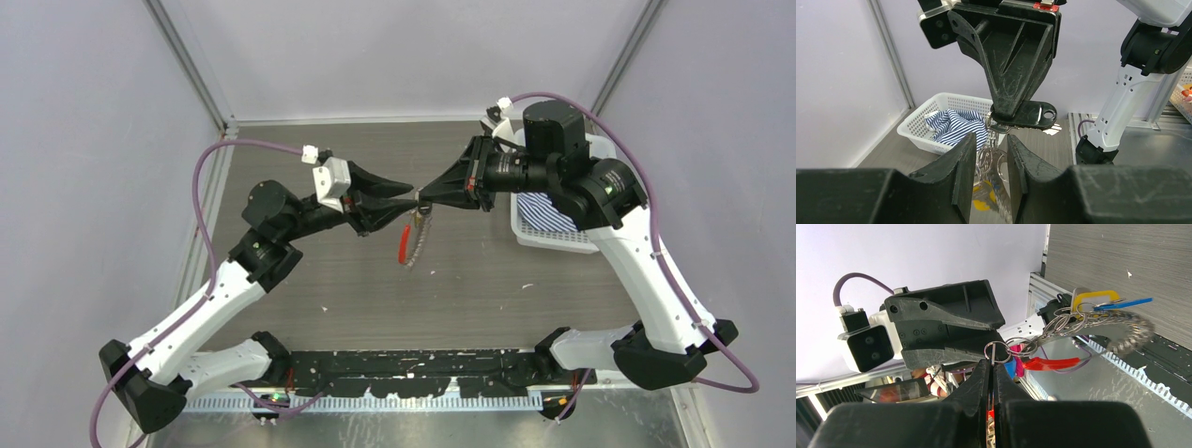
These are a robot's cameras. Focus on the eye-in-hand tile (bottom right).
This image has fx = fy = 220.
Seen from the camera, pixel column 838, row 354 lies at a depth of 72.1 centimeters.
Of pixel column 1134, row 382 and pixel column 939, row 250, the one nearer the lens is pixel column 1134, row 382.
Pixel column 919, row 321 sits 21.4 centimeters from the camera.
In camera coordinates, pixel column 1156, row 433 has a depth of 49.0 centimeters.
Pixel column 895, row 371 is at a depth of 80.0 centimeters.
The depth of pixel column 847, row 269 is 62.0 centimeters.
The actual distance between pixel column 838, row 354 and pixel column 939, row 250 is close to 48.6 centimeters.
